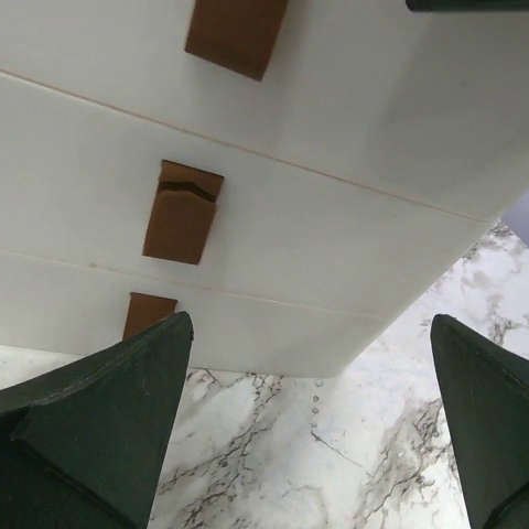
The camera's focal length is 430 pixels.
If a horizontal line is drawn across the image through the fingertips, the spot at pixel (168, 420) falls below it.
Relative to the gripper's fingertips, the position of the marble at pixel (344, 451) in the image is lower.
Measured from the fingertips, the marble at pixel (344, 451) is 0.14 meters away.
